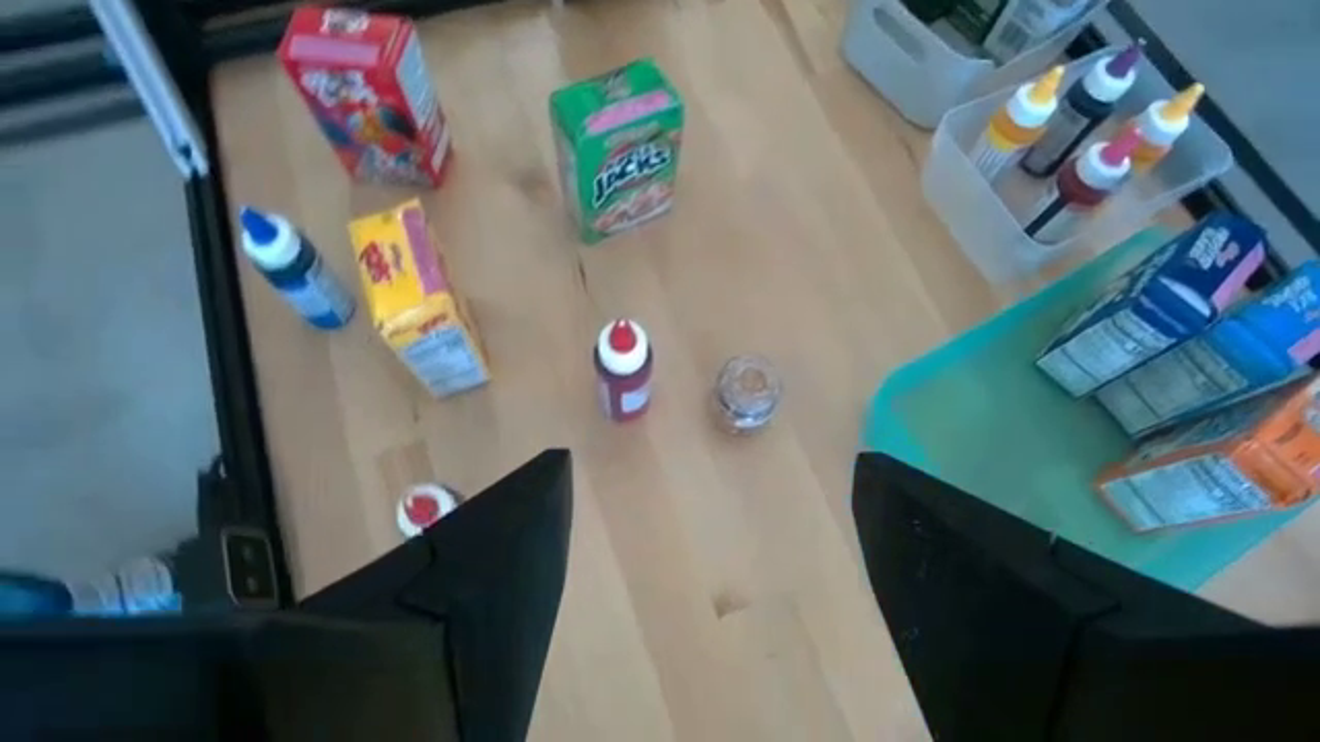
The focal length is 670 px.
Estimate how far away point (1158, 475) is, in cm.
39.0
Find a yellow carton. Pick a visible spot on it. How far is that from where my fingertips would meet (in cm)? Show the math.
Where the fingertips would meet: pixel (721, 481), depth ~ 10.9 cm
Yellow carton: pixel (419, 310), depth ~ 34.5 cm
Forward = object depth - fingertip depth = 34.5 - 10.9 = 23.6 cm
Right of the fingertips ~ -13.2 cm
Down from the fingertips ~ -4.8 cm
Straight-line distance = sqrt(forward**2 + right**2 + down**2) = sqrt(23.6**2 + (-13.2)**2 + (-4.8)**2) = 27.5 cm
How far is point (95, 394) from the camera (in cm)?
130.7
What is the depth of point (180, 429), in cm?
128.7
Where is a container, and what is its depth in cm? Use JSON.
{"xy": [978, 207], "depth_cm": 47.6}
